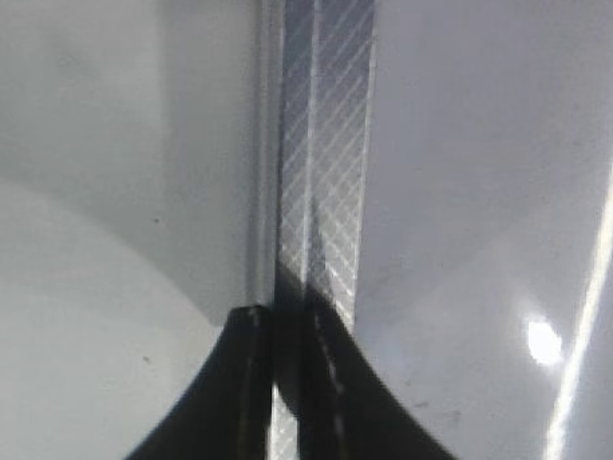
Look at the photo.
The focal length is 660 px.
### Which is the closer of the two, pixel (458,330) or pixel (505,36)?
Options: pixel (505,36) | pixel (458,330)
pixel (505,36)

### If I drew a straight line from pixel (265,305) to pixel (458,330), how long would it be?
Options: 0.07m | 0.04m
0.04m

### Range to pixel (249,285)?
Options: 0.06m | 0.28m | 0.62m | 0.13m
0.13m

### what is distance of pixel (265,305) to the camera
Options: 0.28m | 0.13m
0.13m

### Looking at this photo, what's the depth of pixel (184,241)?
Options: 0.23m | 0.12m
0.12m

